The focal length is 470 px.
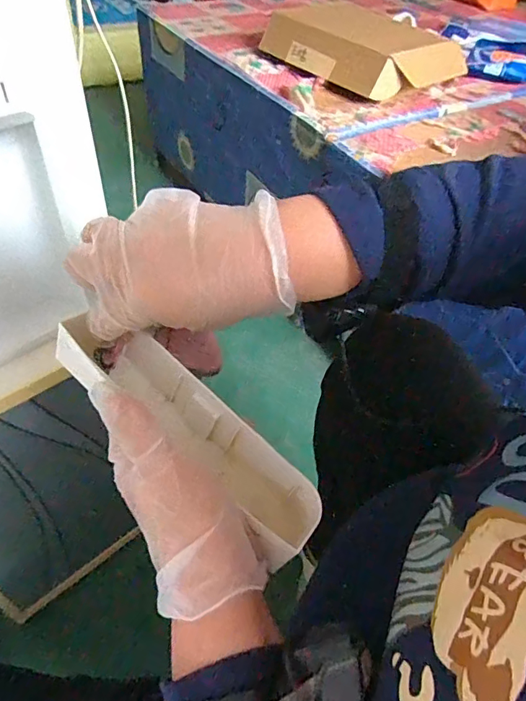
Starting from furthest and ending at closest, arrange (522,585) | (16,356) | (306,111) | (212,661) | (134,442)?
(306,111) > (16,356) > (134,442) > (212,661) > (522,585)

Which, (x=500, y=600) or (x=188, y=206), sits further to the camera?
(x=188, y=206)

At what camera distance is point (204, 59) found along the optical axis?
46.39 inches

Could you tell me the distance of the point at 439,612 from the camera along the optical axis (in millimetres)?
210

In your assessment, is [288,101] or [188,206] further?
[288,101]

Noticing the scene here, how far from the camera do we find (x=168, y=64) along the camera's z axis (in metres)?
1.343

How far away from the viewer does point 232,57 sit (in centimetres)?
113.8

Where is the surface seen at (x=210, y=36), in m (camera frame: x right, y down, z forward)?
(-0.137, -0.827, 1.251)

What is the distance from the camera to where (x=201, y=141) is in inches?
53.57

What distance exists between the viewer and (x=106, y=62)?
205.6cm

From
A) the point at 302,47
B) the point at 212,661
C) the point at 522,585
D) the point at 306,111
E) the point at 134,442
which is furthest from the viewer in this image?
the point at 302,47

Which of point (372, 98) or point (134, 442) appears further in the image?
point (372, 98)

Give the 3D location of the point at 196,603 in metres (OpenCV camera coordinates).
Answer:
(-0.034, 0.128, 0.239)

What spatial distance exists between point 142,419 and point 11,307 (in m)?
0.301

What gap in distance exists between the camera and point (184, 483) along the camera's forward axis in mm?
262

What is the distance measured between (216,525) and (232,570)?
24mm

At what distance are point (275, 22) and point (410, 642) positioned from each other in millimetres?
1194

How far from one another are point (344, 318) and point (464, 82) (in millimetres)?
996

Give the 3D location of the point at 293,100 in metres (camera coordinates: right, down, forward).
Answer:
(0.064, -0.515, 0.979)

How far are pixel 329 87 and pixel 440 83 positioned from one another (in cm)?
24.3

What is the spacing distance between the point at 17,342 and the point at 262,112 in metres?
0.798

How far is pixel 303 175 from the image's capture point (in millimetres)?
948

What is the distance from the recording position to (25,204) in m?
0.443
